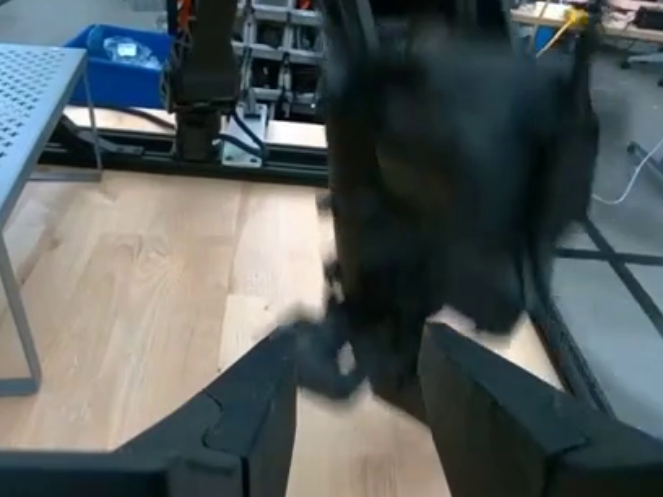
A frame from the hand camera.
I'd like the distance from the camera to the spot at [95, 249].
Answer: Approx. 0.522 m
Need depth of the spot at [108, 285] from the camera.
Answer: Approx. 0.483 m
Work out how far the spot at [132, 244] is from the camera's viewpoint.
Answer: Approx. 0.535 m
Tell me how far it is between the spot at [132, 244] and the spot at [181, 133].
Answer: Approx. 0.168 m
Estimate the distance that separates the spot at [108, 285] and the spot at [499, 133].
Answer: Approx. 0.412 m
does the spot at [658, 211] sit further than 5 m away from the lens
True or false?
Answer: False
